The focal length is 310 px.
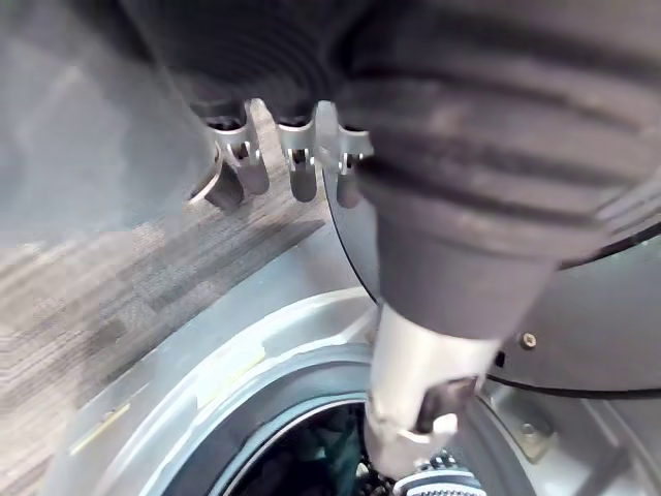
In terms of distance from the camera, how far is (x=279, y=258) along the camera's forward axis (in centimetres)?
57.6

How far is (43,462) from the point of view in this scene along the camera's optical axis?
528mm

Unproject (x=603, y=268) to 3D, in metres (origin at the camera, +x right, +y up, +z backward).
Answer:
(0.113, -0.005, -0.133)

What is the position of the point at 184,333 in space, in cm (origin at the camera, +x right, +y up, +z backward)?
(-25.6, -12.8, -51.8)

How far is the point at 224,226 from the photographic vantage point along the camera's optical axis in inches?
22.10

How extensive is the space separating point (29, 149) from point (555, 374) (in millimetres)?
248

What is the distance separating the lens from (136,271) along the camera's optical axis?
1.710 ft

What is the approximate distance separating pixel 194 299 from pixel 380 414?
1.817ft

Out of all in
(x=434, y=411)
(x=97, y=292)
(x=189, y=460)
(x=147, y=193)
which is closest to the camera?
(x=434, y=411)

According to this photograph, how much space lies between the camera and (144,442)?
0.318m

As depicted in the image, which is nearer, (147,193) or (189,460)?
(147,193)

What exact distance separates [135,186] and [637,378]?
253 mm

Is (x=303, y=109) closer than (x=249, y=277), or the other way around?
(x=303, y=109)

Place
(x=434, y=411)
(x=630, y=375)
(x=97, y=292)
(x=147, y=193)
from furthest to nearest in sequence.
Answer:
(x=97, y=292) → (x=147, y=193) → (x=630, y=375) → (x=434, y=411)

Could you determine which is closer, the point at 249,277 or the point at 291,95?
the point at 291,95

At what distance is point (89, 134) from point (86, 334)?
518 millimetres

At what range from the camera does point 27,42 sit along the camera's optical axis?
10.0 centimetres

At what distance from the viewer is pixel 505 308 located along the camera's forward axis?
0.061 m

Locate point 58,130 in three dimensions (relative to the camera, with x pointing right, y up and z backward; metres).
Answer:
(-0.113, 0.051, -0.126)

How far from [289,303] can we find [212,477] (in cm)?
20.3

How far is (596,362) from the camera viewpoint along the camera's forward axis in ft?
0.442

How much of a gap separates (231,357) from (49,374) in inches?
15.22

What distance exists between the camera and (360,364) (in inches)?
12.32
